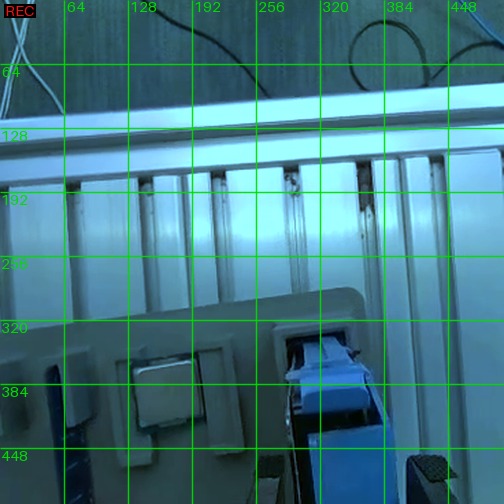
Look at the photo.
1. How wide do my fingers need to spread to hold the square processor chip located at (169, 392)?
Close to 0.031m.
